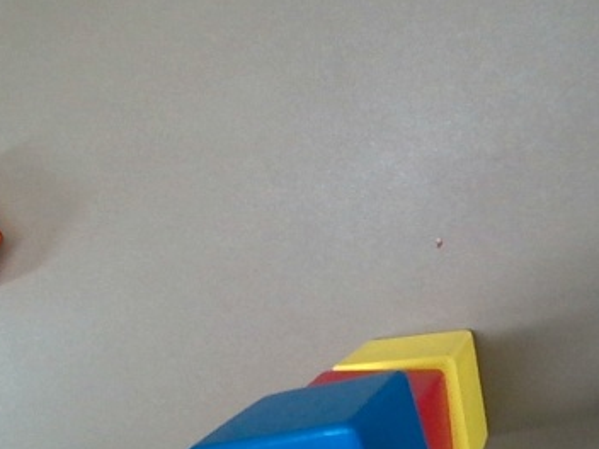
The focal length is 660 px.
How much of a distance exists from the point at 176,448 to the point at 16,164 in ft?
0.606

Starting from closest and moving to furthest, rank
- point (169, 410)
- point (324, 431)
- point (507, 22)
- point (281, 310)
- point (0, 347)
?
point (324, 431) < point (507, 22) < point (281, 310) < point (169, 410) < point (0, 347)

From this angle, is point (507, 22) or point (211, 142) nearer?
point (507, 22)

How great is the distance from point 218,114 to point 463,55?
12.2cm

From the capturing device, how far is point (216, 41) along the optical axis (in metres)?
0.331

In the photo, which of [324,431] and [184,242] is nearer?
[324,431]

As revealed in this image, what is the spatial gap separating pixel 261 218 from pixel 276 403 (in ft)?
0.445

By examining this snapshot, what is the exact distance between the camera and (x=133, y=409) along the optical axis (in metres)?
0.366

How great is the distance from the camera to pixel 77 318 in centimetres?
37.8

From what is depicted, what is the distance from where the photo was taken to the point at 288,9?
1.031 feet

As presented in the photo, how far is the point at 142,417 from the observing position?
364 millimetres

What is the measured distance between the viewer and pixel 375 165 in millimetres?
301

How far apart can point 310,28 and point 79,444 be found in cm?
26.7

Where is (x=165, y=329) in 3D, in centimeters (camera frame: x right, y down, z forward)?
(-7.1, 5.6, 35.4)

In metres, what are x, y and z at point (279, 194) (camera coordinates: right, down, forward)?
(-0.009, -0.014, 0.322)

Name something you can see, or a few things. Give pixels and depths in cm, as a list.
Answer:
- red block (431, 427): 20.6 cm
- yellow block (446, 369): 24.2 cm

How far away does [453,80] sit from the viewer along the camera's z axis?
0.285 m

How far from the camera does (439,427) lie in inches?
8.64
